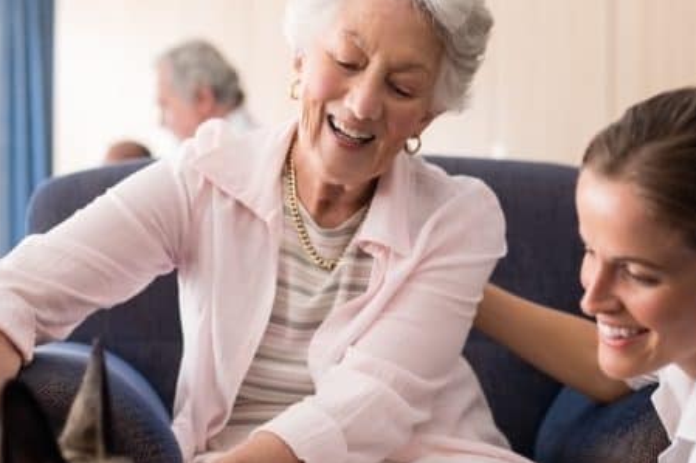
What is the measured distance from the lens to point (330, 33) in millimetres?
1828

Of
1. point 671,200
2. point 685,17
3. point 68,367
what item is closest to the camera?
point 671,200

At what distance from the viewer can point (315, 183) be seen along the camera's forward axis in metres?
1.94

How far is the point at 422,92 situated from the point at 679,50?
3419mm

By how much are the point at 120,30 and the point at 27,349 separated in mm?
4629

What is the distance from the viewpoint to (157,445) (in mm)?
1688

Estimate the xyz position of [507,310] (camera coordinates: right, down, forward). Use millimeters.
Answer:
(251, 124, 2007)

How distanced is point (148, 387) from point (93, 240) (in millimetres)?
344

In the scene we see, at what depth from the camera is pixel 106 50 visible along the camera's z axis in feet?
20.4

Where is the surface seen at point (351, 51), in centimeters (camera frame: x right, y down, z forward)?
(1, -25, 181)

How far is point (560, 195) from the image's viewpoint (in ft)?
8.11

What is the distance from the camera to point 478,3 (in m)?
1.86

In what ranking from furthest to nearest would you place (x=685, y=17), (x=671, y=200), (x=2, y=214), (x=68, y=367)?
1. (x=2, y=214)
2. (x=685, y=17)
3. (x=68, y=367)
4. (x=671, y=200)

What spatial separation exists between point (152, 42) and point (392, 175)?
4337 millimetres

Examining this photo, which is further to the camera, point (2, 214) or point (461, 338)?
point (2, 214)

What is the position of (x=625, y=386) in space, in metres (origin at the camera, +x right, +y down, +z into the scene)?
(0.45, 0.25, 2.03)

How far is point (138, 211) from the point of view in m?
1.87

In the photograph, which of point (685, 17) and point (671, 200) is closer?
point (671, 200)

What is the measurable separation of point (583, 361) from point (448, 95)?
0.47 m

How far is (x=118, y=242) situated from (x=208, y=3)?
423cm

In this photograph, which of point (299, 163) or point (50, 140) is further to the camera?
point (50, 140)

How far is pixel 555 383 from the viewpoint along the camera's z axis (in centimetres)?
237

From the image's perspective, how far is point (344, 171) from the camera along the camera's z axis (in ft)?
6.12
